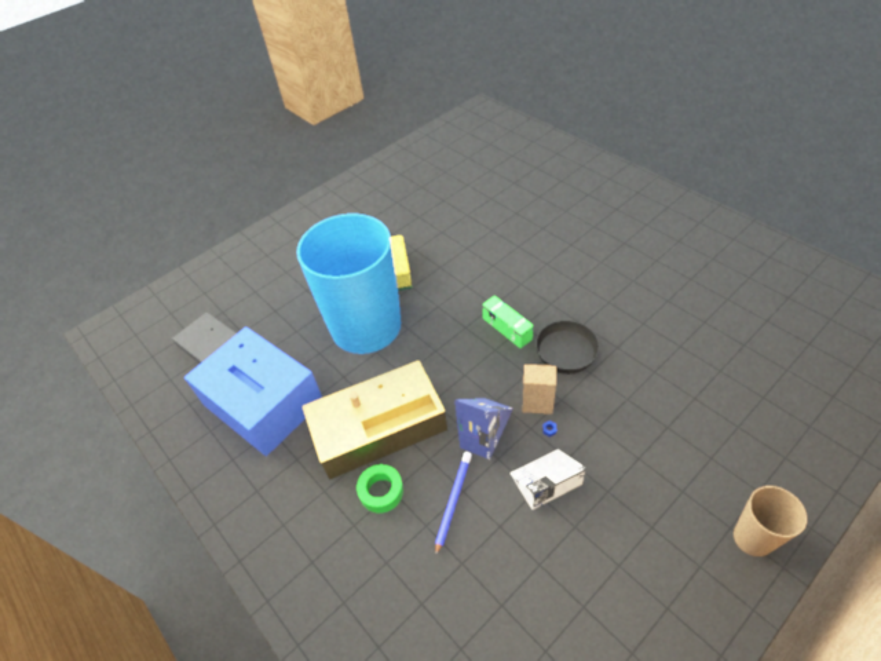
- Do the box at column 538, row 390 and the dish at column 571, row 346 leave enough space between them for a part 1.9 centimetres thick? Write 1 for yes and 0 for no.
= 1
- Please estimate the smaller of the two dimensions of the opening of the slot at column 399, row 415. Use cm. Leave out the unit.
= 2.6
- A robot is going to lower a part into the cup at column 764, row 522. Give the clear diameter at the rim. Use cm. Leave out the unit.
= 5.0
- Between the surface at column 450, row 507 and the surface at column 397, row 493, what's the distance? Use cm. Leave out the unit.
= 6.4
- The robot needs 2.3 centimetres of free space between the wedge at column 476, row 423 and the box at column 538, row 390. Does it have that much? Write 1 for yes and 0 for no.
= 0
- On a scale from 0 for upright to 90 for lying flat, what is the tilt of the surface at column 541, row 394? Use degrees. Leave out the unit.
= 0
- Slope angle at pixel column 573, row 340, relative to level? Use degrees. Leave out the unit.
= 1
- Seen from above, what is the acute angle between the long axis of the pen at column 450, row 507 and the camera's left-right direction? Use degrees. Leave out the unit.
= 72
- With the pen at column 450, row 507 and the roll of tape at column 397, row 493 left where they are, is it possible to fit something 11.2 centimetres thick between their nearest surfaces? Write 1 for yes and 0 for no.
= 0
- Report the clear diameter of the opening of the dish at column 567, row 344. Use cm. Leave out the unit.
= 8.3
